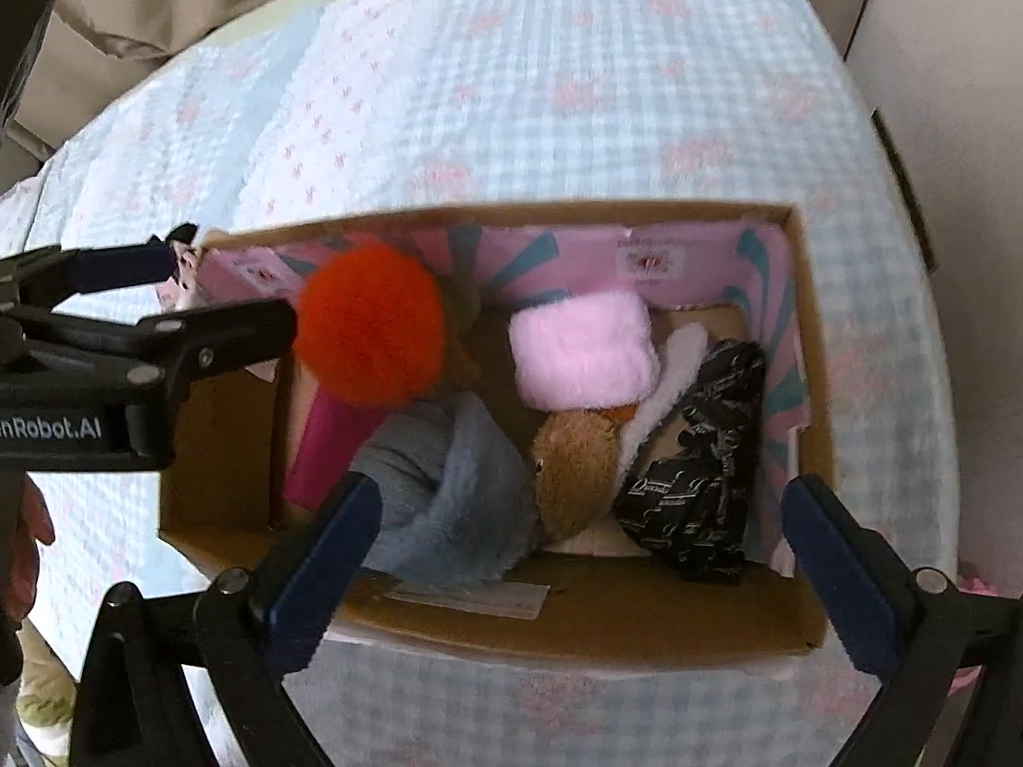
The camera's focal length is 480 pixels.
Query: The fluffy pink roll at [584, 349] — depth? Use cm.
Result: About 20.4cm from the camera.
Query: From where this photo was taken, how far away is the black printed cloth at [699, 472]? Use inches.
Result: 7.9in, roughly.
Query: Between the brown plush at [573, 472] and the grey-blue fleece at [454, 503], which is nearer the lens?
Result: The grey-blue fleece is nearer.
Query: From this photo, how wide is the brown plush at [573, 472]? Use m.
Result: I'd estimate 0.035m.
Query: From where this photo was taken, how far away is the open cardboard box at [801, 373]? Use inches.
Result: Depth: 6.2in.
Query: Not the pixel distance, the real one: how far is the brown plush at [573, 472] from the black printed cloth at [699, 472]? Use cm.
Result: Somewhere around 5.6cm.
